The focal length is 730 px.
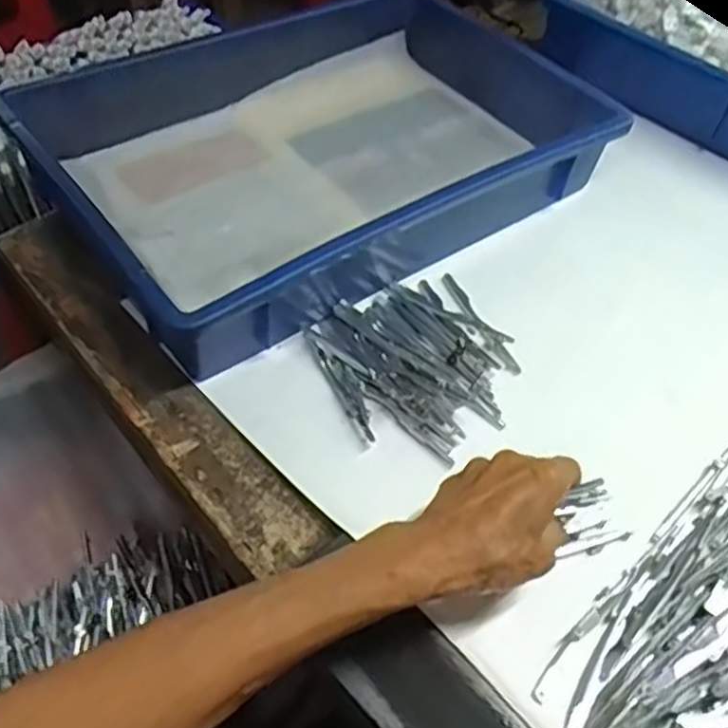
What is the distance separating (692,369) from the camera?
0.55 m

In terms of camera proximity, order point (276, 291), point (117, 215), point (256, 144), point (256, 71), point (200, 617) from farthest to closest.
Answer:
1. point (256, 71)
2. point (256, 144)
3. point (117, 215)
4. point (276, 291)
5. point (200, 617)

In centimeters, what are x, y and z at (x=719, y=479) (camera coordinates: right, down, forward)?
(22.5, 7.3, 46.8)

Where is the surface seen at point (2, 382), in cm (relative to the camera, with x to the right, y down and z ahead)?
(-28.5, 1.5, 57.6)

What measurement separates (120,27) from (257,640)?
72.0 centimetres

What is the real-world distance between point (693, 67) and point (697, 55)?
0.04m

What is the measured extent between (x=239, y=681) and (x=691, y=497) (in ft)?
1.00

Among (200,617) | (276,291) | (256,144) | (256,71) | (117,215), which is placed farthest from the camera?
(256,71)

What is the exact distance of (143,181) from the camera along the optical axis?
59.4 cm

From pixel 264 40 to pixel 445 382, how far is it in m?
0.40

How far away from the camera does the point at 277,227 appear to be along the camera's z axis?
1.904 feet

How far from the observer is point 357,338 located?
49.9 centimetres

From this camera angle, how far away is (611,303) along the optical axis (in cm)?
57.8

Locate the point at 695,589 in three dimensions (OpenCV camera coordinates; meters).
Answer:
(0.181, 0.124, 0.405)

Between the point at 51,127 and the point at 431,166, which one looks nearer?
the point at 51,127

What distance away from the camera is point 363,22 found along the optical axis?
29.23 inches

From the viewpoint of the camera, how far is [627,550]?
431mm

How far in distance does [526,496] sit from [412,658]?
97 millimetres

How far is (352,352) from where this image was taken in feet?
1.59

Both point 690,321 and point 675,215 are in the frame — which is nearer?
point 690,321

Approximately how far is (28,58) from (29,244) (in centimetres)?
30.8

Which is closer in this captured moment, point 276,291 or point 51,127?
point 276,291

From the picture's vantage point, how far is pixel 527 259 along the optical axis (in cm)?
58.8
